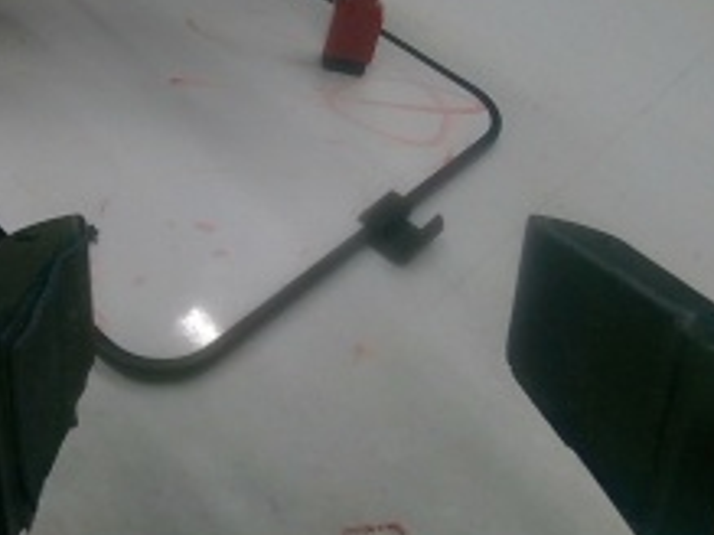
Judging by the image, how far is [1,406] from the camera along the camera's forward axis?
6.5cm

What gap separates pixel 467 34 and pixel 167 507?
21.2 centimetres

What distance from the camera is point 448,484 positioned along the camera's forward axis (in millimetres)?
163

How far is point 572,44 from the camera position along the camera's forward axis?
292 millimetres

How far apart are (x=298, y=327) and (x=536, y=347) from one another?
0.284 feet

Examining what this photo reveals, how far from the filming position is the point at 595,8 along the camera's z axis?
1.034 feet

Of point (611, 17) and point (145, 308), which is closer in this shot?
point (145, 308)

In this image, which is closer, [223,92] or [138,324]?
[138,324]

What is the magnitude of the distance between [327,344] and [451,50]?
0.144m

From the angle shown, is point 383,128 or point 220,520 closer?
point 220,520

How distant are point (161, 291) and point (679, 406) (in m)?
0.122

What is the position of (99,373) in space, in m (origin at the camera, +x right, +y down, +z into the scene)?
(-0.059, 0.024, 0.156)

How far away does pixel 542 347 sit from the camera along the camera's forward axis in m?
0.100

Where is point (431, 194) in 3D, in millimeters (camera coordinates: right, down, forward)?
(22, -22, 218)

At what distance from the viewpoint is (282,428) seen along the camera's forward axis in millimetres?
161

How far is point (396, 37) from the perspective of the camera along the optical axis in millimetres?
268

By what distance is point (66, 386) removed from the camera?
0.084 meters
